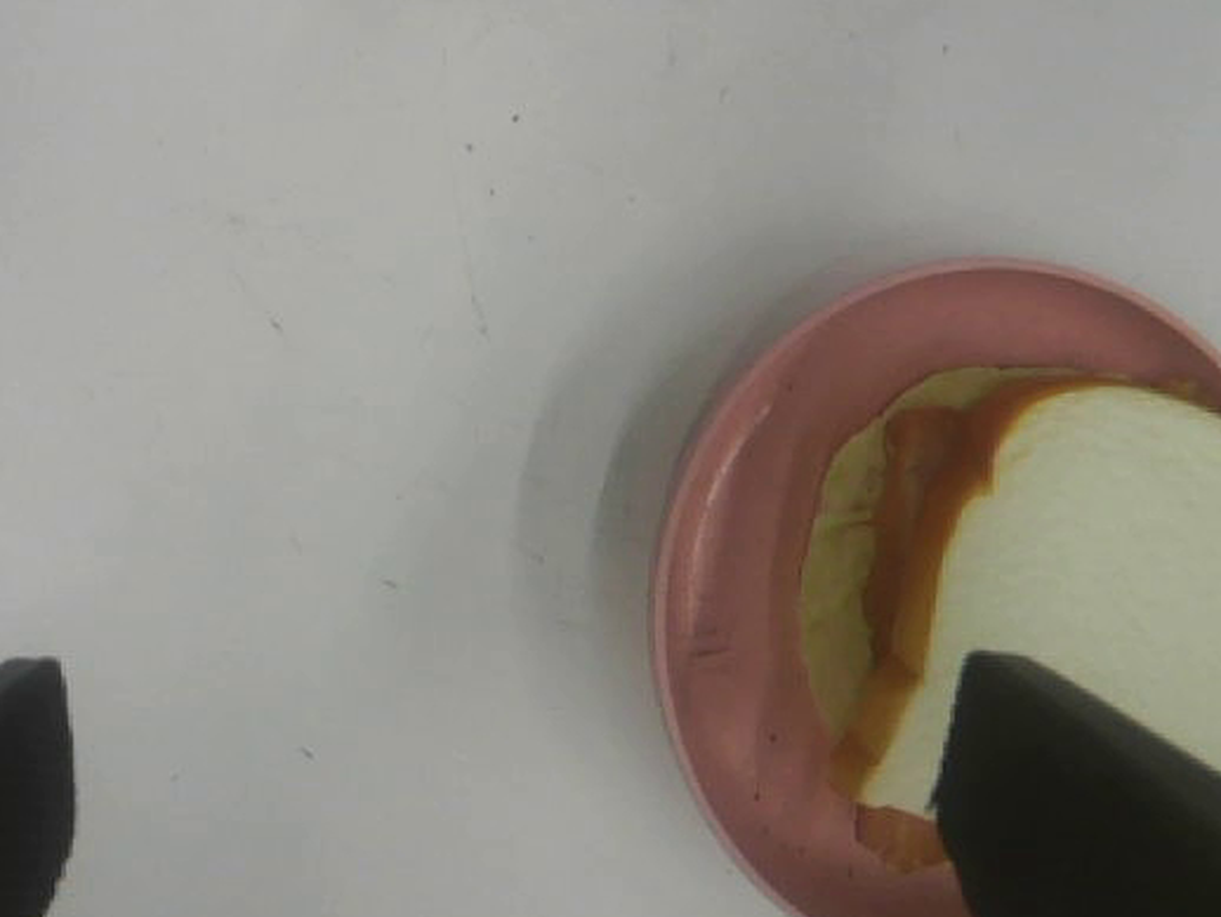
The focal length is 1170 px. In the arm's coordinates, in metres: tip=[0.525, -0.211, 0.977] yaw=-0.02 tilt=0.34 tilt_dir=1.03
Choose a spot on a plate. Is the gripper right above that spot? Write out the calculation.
Plate: at (722, 621)
Going straight down, the gripper lands at: (358, 484)
Error right in the picture ≈ 0.108 m
Error up in the picture ≈ -0.042 m
Picture right, in the arm's axes = (cos(yaw), sin(yaw)) = (cos(-0.02), sin(-0.02)) = (1.000, -0.020)
Picture up, in the arm's axes = (-sin(yaw), cos(yaw)) = (0.020, 1.000)
Move = error right × picture right + error up × picture up = 0.108 × (1.000, -0.020) + (-0.042) × (0.020, 1.000) = (0.107, -0.044) m
Goal = tip + move = (0.525, -0.211) + (0.107, -0.044) = (0.632, -0.255) m
Length of the move = √(0.107² + (-0.044)²) = 0.116 m
Lined up (within 0.02 m)? 0.116 ≥ 0.02, so no
